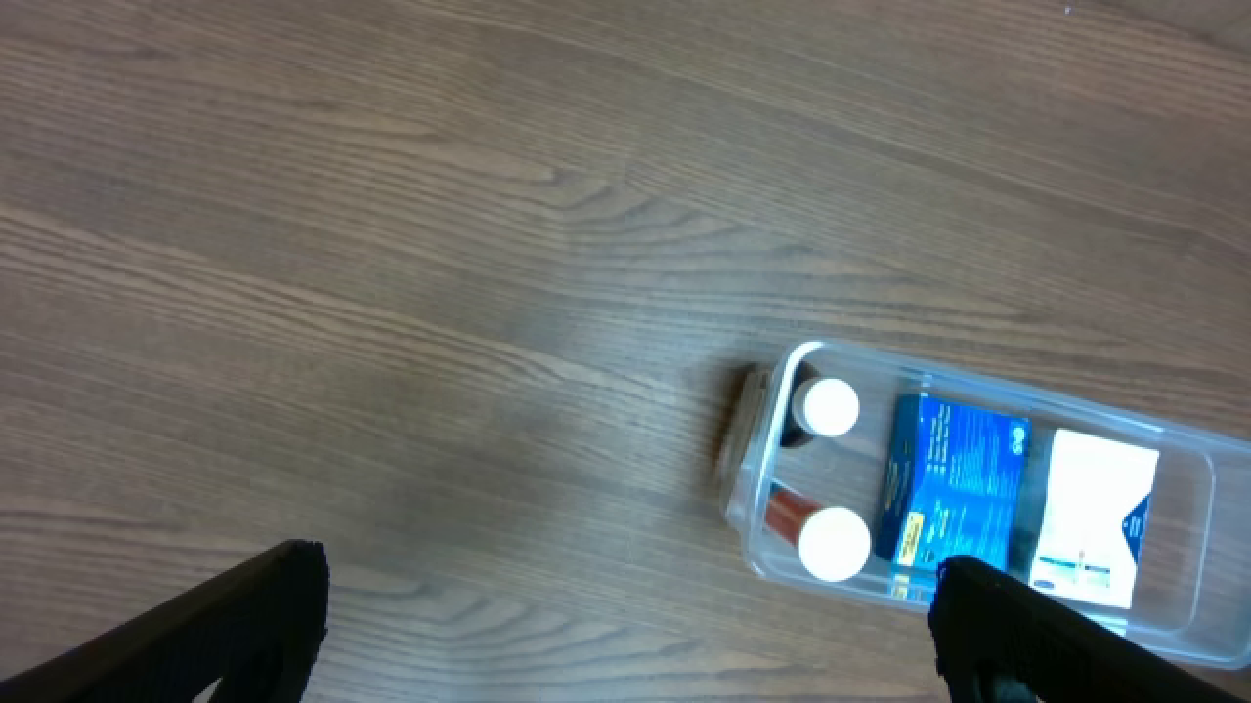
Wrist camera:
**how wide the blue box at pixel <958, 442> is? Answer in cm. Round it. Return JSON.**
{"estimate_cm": 8}

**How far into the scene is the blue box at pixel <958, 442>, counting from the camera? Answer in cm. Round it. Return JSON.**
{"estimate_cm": 41}

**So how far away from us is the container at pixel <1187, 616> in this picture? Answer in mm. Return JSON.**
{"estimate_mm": 469}

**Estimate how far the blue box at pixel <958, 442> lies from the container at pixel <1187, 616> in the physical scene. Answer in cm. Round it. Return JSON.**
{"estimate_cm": 25}

